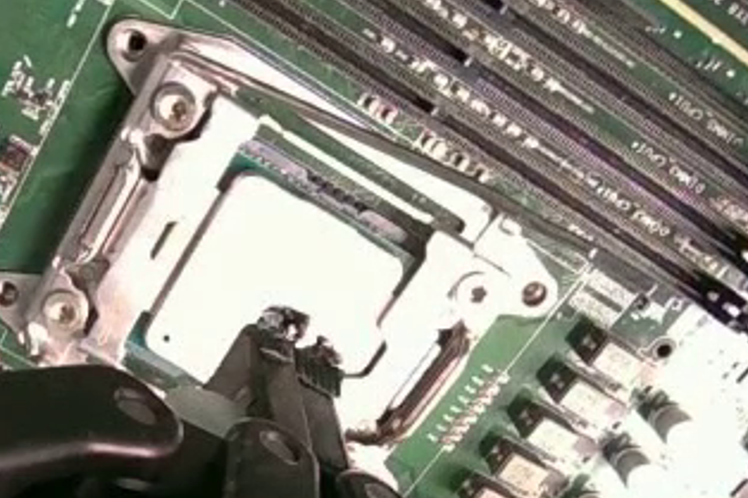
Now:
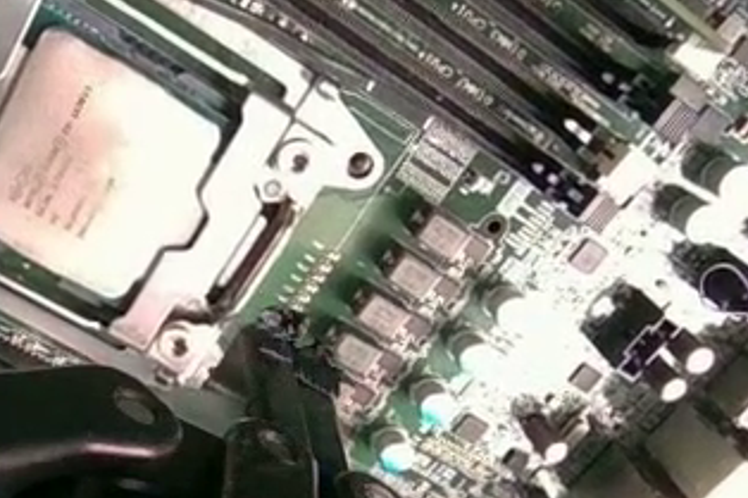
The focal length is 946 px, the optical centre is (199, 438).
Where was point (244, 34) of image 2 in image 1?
[427, 174]
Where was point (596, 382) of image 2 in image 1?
out of view
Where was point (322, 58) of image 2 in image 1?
[503, 195]
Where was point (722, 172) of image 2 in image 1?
out of view
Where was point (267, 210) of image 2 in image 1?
[442, 338]
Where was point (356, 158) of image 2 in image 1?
[530, 287]
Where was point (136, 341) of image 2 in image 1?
hidden
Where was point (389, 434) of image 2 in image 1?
out of view
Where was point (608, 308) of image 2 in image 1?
out of view
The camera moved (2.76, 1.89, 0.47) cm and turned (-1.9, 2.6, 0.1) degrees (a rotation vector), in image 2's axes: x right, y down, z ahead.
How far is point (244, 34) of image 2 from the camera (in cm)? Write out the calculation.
Same point in image 1: (427, 174)
Lens distortion: small
With the camera's turn undone = (427, 174) rotated by (1.9, -2.6, -0.1) degrees = (384, 142)
Disparity in x = 384 - 244 = 140 px
Pixels from centre = 384 - 199 = 185 px
Depth = (focal length * move right - pixels from centre * move ahead) / disparity = (946 * 2.76 - 185 * 0.47) / 140 = (2610.96 - 86.95) / 140 = 2524.01 / 140 = 18.0 cm
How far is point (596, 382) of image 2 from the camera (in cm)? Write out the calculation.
Same point in image 1: out of view, so can't triangulate
Estimated depth: about 21.5 cm
